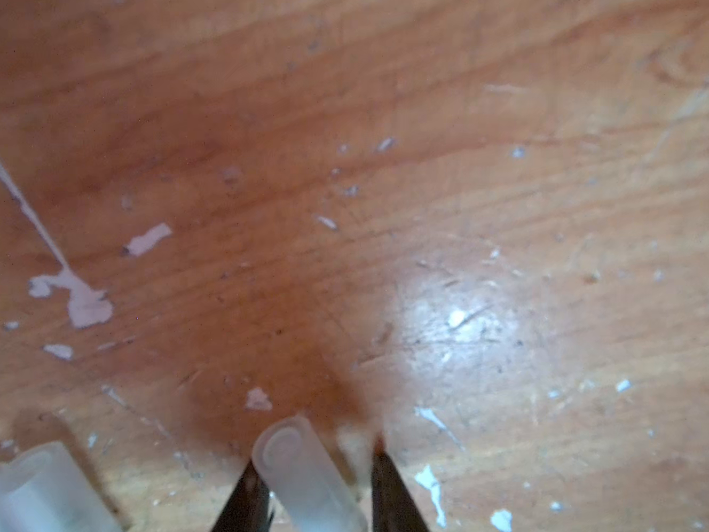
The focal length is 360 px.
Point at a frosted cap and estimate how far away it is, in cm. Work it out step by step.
Location: (298, 471)
Endpoints: (288, 512), (342, 479)
Size in pixels = sqrt((342 - 288)^2 + (512 - 479)^2) = 63 px
True size ≈ 1.5 cm
Distance = focal length * true size / size in pixels = 360 * 1.5 / 63 = 8.6 cm
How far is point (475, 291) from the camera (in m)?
0.079
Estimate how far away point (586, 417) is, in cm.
9.2
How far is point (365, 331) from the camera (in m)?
0.082
